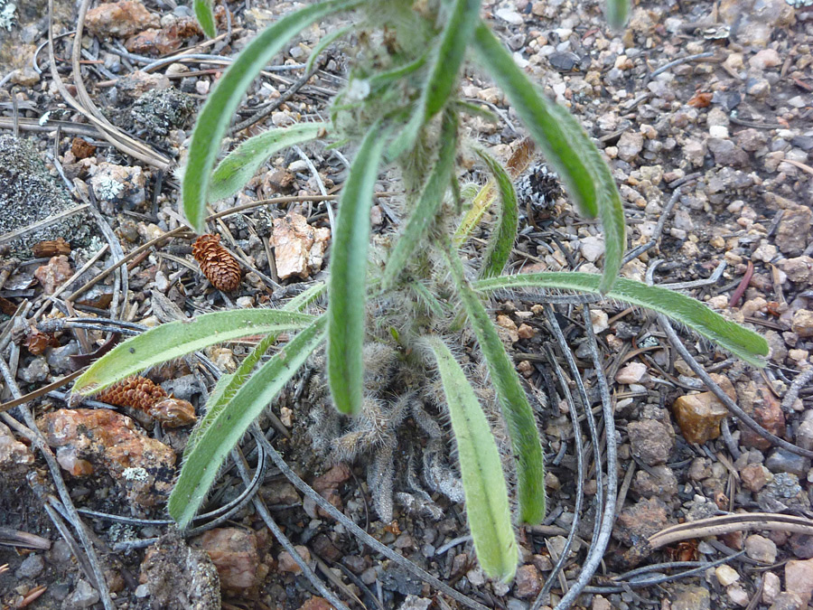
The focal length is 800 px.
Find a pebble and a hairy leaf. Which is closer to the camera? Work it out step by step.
Pebble: pixel (699, 417), depth ≈ 34.8 cm
Hairy leaf: pixel (351, 276), depth ≈ 24.1 cm
Depths: 24.1 < 34.8
Closer to the camera: hairy leaf
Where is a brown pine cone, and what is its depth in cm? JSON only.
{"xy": [149, 400], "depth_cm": 33.4}
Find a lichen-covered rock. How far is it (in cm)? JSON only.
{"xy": [111, 452], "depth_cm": 31.5}
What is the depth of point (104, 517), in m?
0.309
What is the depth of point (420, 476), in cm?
33.6
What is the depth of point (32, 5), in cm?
47.4
